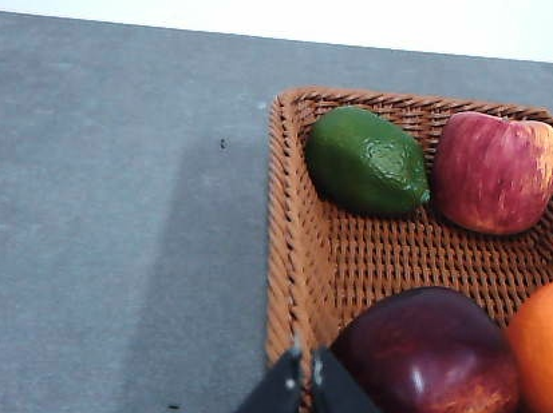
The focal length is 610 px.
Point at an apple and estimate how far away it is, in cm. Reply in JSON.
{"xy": [496, 169], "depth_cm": 33.2}
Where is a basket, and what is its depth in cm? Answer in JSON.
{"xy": [338, 261], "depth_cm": 33.4}
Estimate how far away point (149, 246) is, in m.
0.346
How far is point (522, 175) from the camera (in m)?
0.332
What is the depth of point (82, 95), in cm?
51.0
